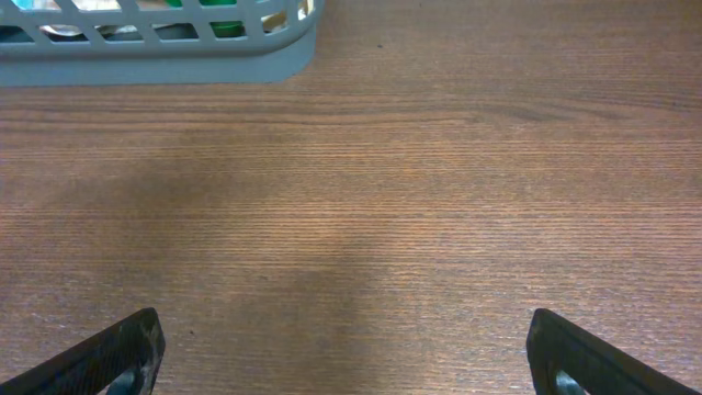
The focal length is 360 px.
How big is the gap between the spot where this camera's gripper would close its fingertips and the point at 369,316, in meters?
0.09

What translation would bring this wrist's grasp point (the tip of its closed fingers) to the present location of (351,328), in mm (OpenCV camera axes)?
(2, 31, 83)

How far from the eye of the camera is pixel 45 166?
0.785 ft

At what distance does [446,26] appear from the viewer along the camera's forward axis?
0.978ft

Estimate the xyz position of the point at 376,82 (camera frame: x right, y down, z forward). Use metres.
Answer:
(0.022, -0.085, 0.267)

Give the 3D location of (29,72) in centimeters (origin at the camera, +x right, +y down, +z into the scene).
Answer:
(-24.4, -9.5, 27.1)

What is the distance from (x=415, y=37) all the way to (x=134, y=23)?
0.20 metres

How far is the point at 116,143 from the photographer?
0.25 meters

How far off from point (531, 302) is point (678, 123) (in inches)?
6.78

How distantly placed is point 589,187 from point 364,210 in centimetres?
13.7

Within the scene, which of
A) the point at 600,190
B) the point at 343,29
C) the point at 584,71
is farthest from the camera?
the point at 343,29

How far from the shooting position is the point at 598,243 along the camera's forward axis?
0.20m

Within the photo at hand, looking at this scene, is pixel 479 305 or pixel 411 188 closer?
pixel 479 305

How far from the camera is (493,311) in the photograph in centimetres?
18.0

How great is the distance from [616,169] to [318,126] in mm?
192

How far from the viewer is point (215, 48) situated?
9.62 inches

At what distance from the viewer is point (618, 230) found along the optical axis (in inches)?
7.82

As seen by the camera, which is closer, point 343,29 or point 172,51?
point 172,51

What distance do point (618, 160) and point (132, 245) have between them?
302 millimetres

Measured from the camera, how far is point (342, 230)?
206 millimetres

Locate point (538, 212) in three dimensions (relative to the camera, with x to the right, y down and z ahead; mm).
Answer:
(111, 9, 207)

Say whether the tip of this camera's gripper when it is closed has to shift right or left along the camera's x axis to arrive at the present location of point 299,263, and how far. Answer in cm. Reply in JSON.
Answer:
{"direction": "left", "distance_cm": 2.6}

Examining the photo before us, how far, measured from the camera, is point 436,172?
8.81 inches

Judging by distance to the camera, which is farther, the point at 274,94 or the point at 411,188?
the point at 274,94

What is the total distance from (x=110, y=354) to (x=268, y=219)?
0.456 feet

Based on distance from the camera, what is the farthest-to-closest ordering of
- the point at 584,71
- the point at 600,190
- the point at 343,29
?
the point at 343,29, the point at 584,71, the point at 600,190

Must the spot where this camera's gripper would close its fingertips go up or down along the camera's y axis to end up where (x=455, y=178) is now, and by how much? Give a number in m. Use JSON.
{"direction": "up", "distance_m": 0.046}
